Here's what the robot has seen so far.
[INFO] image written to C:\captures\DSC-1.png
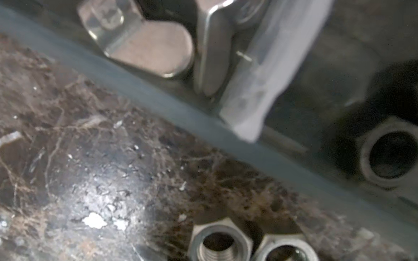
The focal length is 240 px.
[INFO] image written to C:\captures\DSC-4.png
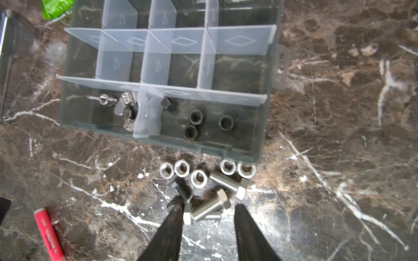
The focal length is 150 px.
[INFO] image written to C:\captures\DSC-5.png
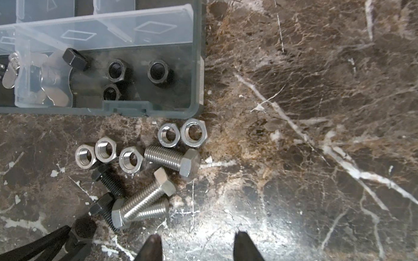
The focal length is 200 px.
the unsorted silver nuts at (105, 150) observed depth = 8.0in
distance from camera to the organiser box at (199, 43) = 5.5in
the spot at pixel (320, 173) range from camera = 6.8in
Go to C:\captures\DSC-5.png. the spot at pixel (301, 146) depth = 6.9in
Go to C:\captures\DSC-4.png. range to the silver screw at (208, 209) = 7.4in
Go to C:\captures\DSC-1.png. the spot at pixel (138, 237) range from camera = 4.1in
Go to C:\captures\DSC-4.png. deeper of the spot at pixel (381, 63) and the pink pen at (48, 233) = the pink pen at (48, 233)
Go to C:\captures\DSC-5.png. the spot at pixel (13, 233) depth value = 9.1in
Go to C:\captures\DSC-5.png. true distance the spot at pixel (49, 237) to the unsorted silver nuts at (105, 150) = 3.7in
